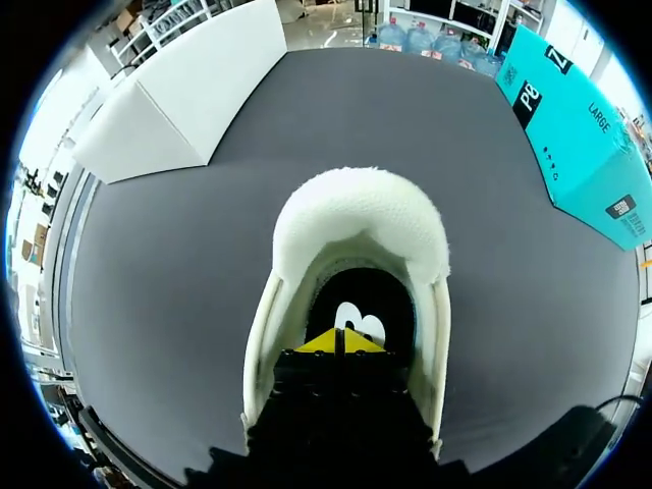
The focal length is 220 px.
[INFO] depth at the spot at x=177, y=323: 5.9 inches
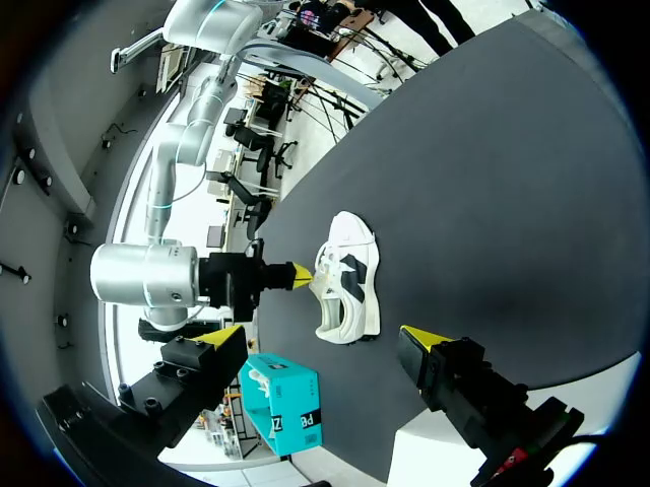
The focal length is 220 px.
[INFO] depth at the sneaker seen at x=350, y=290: 15.7 inches
